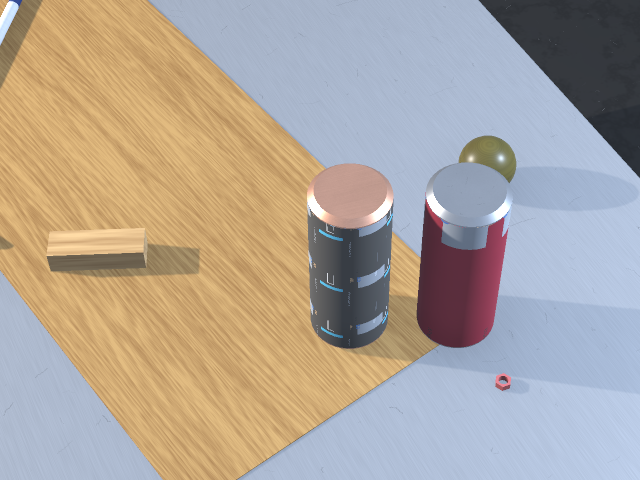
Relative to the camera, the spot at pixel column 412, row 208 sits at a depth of 94.8cm.
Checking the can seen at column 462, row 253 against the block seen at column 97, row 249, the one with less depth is the can.
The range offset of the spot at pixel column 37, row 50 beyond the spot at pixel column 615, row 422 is 23.6cm.
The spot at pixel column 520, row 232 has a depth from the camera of 93.2cm.
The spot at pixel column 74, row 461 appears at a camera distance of 81.5cm.
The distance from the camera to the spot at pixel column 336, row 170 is 79.0cm.
